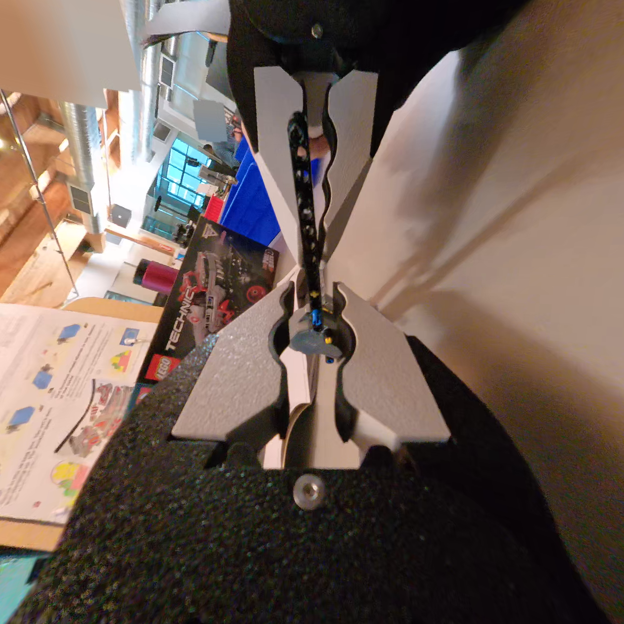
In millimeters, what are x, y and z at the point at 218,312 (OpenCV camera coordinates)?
(-135, 0, 377)

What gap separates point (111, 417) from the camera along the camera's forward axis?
38.6 centimetres

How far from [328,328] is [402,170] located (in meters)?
0.182

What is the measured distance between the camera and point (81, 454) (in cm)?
36.3

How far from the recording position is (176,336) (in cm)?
33.8

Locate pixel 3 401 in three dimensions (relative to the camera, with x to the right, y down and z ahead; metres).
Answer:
(-0.455, 0.132, 0.386)

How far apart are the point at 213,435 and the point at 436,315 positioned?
13.7cm

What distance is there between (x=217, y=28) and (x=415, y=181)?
1103mm

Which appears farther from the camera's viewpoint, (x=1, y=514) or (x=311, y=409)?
(x=1, y=514)

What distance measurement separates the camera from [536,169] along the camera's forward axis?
0.435 ft

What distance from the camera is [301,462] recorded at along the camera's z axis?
22.0 cm

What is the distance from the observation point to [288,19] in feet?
0.418

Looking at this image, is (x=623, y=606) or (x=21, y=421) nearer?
(x=623, y=606)

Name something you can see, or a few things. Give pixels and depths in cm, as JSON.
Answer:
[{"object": "black Lego box", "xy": [216, 287], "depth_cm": 38.9}, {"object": "board", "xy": [50, 405], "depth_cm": 38.8}, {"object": "long black Lego beam", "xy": [305, 202], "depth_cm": 11.8}, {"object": "white table", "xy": [489, 236], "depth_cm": 14.2}, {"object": "magenta bottle", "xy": [157, 275], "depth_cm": 53.7}]

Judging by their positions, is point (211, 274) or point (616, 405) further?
point (211, 274)

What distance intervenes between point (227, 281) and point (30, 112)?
5.819 meters

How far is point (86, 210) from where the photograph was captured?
4.702 meters

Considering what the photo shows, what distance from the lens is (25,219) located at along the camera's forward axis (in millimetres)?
4401
